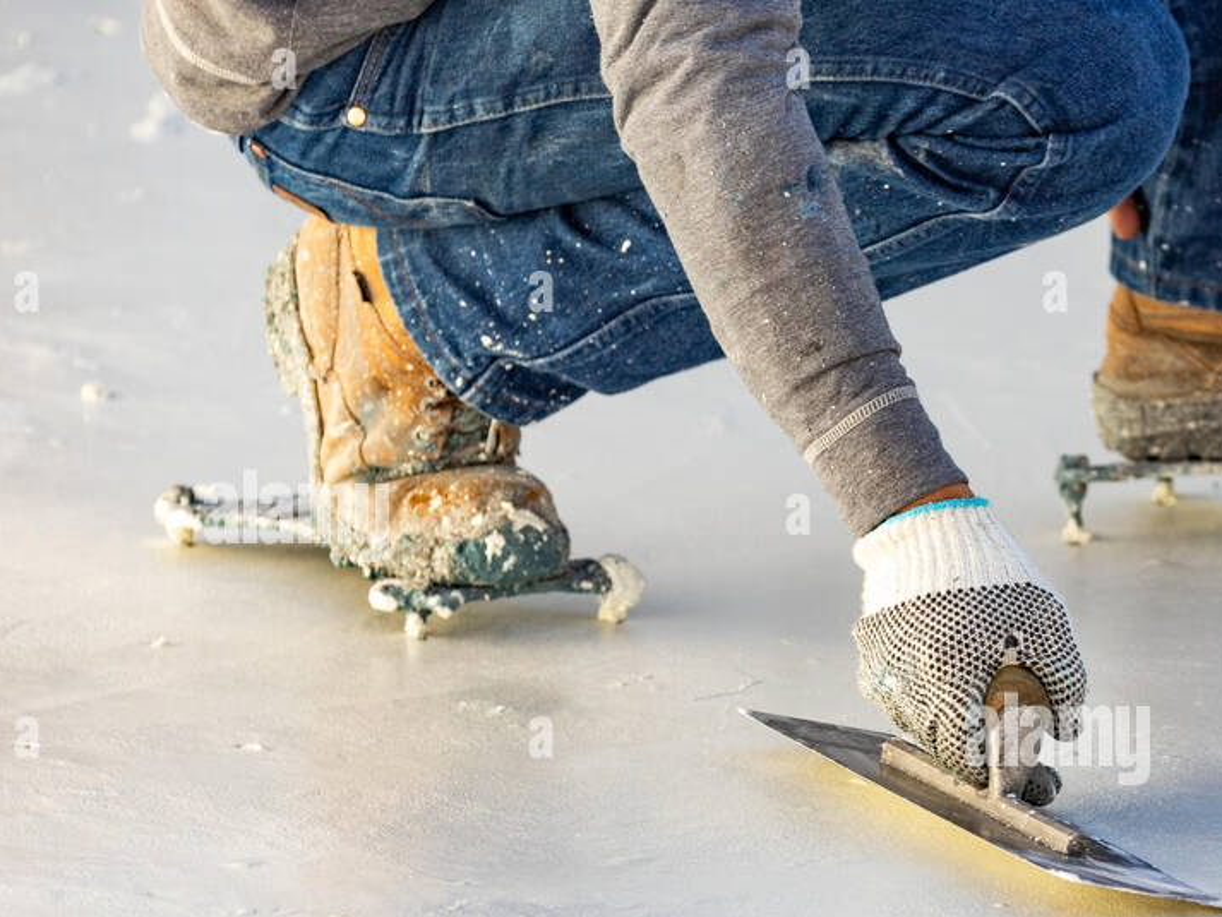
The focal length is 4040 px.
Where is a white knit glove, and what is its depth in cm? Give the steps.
Position in the image: (960, 631)
Edges: (909, 511), (1032, 801)
Size in pixels = sqrt((1032 - 909)^2 + (801 - 511)^2) = 315 px
Actual size ≈ 17.2 cm
Distance from the camera = focal length * actual size / size in pixels = 4040 * 17.2 / 315 = 220.6 cm
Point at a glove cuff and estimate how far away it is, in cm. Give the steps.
Position in the image: (940, 554)
Edges: (857, 563), (1018, 545)
Size in pixels = sqrt((1018 - 857)^2 + (563 - 545)^2) = 162 px
Actual size ≈ 8.8 cm
Distance from the camera = focal length * actual size / size in pixels = 4040 * 8.8 / 162 = 219.5 cm
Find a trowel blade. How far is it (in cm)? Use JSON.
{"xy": [977, 823], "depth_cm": 225.5}
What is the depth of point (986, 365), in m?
3.405
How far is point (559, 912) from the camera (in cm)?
219.0
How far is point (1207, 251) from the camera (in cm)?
294.8
